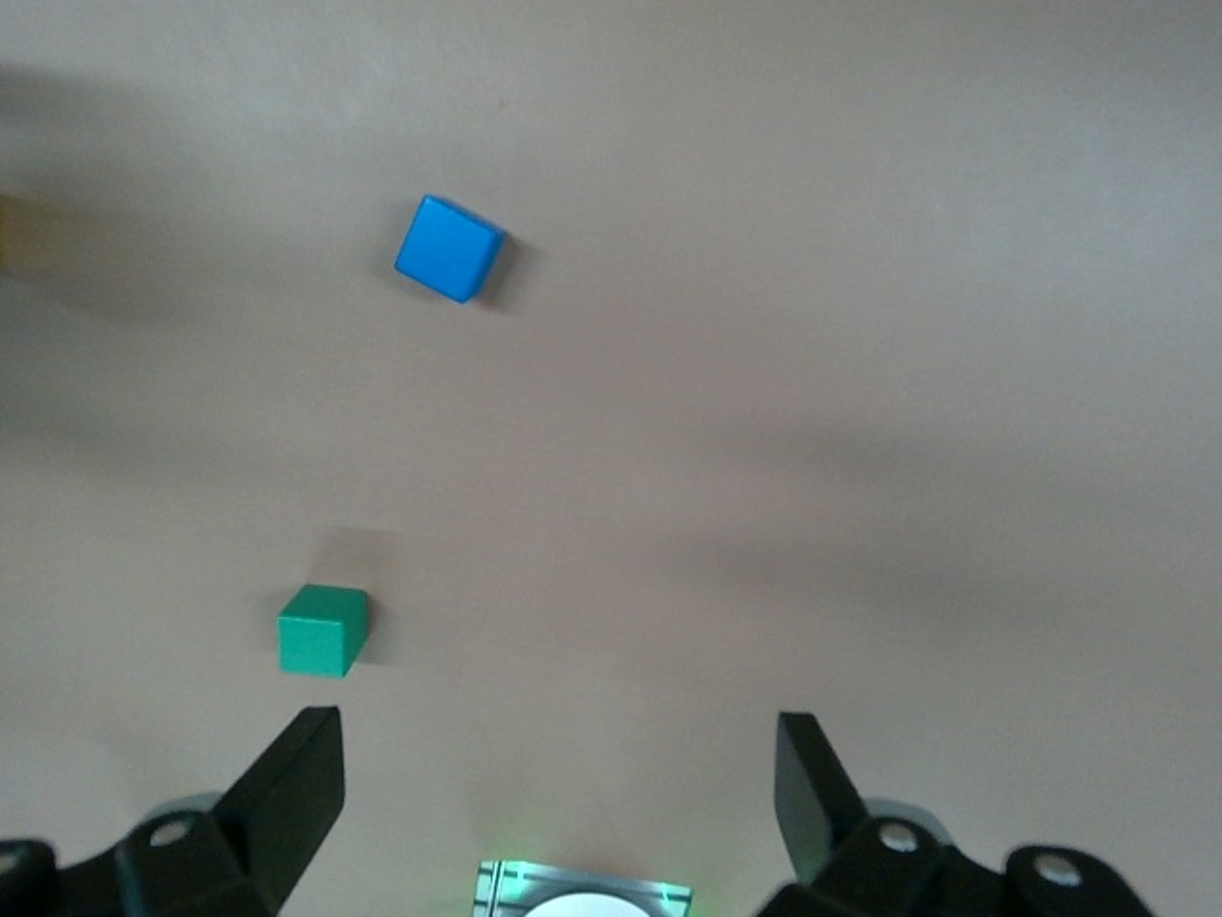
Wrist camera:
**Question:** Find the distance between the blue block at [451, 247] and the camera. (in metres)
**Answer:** 0.455 metres

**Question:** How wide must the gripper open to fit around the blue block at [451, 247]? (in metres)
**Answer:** 0.054 metres

